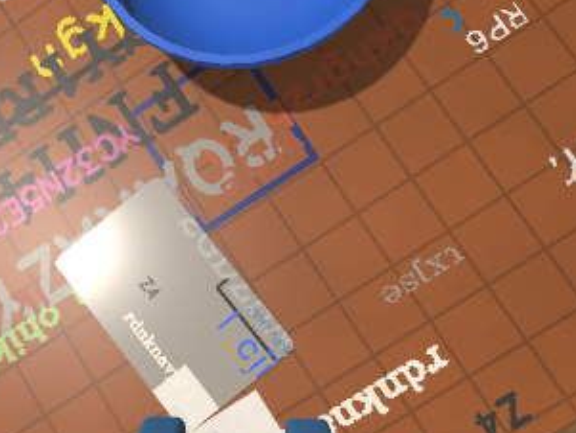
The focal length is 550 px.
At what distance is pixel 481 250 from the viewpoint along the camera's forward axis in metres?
0.211

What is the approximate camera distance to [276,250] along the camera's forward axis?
0.211 metres

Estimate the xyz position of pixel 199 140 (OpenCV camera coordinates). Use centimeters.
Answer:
(-3.6, -2.8, 22.0)

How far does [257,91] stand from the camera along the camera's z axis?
0.736 ft

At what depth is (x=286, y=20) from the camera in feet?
0.742

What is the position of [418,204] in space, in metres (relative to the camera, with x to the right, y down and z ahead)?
(0.047, -0.003, 0.215)

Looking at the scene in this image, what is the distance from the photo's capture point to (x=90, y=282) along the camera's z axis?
8.15 inches

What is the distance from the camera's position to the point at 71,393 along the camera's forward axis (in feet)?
0.650

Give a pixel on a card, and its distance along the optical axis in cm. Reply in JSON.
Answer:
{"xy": [175, 305], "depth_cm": 20.5}

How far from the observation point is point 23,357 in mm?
201

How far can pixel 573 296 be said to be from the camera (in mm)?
207
